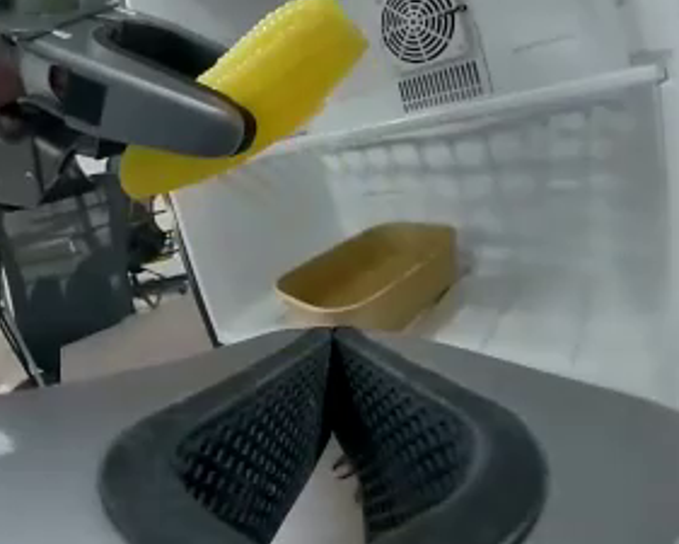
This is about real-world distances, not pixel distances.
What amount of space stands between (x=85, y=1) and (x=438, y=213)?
0.368 metres

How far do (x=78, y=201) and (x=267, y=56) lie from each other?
4.522 ft

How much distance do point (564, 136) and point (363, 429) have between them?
0.301 metres

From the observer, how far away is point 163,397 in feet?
0.252

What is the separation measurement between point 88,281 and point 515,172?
4.649 ft

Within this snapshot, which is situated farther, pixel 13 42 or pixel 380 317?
pixel 380 317

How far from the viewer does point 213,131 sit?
13.2cm

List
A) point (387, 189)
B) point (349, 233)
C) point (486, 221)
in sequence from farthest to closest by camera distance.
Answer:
point (349, 233) > point (387, 189) > point (486, 221)

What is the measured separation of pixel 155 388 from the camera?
0.080 metres

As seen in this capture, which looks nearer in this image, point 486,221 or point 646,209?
point 646,209

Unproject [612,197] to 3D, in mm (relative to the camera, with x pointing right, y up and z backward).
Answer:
(238, 49, -276)

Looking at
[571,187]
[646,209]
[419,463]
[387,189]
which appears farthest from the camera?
[387,189]

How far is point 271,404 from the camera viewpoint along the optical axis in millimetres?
89

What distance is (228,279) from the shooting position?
1.253 ft

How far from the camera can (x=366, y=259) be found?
41.6cm

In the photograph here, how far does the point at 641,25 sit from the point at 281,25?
165 mm

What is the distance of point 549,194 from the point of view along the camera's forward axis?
0.312 meters

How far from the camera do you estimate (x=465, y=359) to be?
3.79 inches

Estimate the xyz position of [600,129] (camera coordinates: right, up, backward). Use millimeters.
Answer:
(224, 104, -256)

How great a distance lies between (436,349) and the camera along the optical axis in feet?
0.338

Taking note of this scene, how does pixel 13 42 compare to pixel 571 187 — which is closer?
pixel 13 42

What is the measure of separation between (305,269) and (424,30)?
0.872ft

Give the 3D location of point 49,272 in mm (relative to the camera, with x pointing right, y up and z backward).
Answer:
(-1027, -72, -1150)
